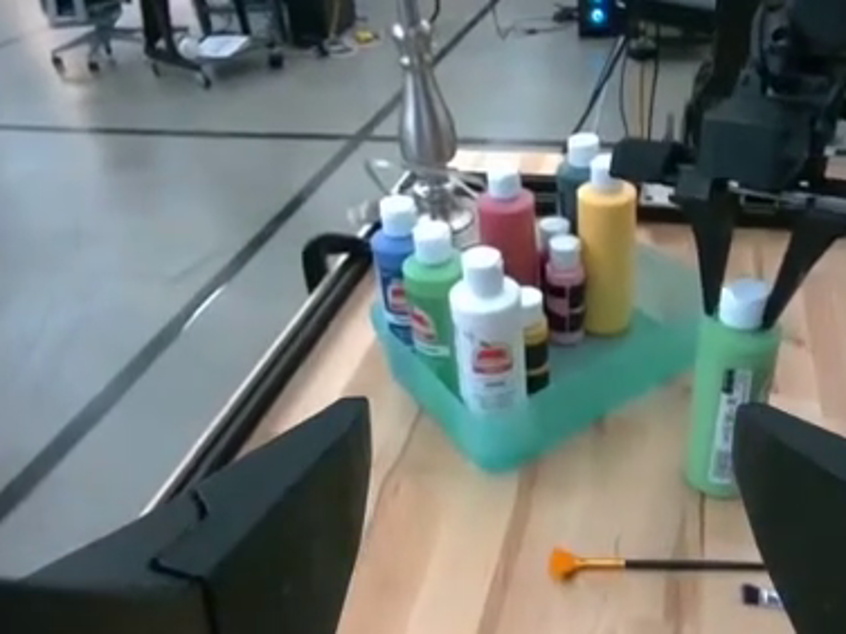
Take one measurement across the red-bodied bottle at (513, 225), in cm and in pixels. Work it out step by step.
True size ≈ 4.3 cm
Endpoints: (478, 228), (534, 224)
Size in pixels = √((534 - 478)² + (228 - 224)²) = 56 px
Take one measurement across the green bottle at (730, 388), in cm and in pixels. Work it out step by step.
True size ≈ 13.7 cm
Endpoints: (713, 495), (749, 280)
Size in pixels = √((749 - 713)² + (495 - 280)²) = 218 px
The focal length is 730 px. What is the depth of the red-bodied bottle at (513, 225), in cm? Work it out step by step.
Distance = focal length · true size / size in pixels = 730 · 4.3 / 56 = 56.1 cm
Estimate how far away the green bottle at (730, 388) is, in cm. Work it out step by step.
Distance = focal length · true size / size in pixels = 730 · 13.7 / 218 = 45.9 cm
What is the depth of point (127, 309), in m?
2.035
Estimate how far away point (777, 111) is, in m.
0.357
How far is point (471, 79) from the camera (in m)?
2.902
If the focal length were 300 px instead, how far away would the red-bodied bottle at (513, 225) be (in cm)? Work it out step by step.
Distance = focal length · true size / size in pixels = 300 · 4.3 / 56 = 23.0 cm
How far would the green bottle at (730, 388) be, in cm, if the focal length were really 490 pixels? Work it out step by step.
Distance = focal length · true size / size in pixels = 490 · 13.7 / 218 = 30.8 cm
